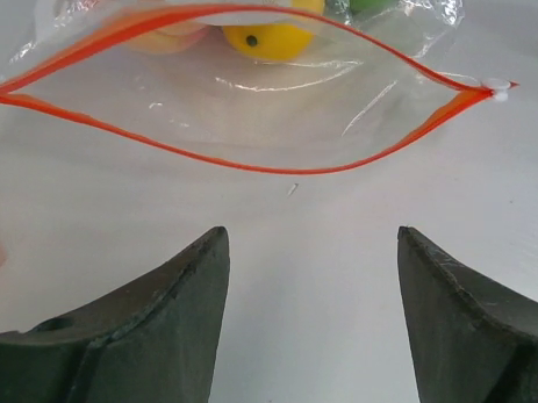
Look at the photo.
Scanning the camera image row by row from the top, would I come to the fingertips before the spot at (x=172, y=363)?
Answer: Yes.
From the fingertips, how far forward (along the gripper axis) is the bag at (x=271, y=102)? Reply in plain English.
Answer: It's 151 mm.
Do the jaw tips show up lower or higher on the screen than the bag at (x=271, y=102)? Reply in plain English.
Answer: The jaw tips are lower in the picture.
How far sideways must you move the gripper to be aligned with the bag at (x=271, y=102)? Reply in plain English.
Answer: Maybe 29 mm left.
